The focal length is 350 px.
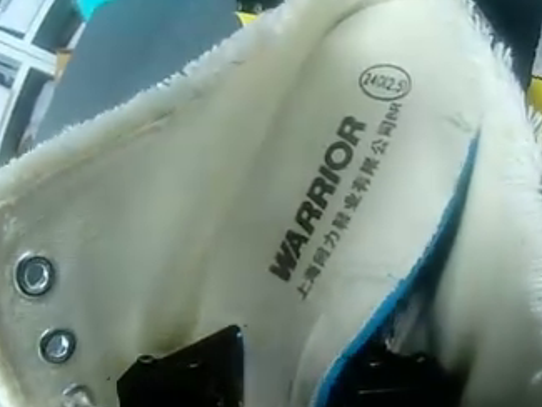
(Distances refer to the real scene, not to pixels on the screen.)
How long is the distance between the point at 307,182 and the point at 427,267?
0.038m

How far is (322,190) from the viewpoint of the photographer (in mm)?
93

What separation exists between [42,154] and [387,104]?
8.5cm

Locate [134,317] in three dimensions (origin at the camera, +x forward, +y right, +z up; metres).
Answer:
(0.088, -0.037, -0.031)

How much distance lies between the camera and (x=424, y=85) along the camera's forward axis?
0.265ft

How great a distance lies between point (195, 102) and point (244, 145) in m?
0.019

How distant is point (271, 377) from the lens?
8.7cm

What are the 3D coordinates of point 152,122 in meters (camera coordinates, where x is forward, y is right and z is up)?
(0.076, -0.027, 0.018)

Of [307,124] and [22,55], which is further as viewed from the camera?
[22,55]

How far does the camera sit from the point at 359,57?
89mm

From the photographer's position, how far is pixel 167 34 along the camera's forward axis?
8.05 inches

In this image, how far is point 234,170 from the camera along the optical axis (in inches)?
3.75

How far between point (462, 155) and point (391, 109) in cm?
2.3

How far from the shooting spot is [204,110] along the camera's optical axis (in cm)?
8.4

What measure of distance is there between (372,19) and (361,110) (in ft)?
0.090

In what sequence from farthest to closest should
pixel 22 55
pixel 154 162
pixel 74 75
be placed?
pixel 22 55
pixel 74 75
pixel 154 162

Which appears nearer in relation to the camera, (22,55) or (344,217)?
(344,217)

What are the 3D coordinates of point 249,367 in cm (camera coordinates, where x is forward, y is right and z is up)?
(9.0, -0.6, -4.5)

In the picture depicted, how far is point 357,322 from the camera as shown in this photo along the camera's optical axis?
0.265 ft

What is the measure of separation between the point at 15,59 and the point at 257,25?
5.974 ft

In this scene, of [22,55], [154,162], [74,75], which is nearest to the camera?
[154,162]

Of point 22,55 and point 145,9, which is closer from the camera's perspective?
point 145,9

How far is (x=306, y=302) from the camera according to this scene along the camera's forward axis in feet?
0.293
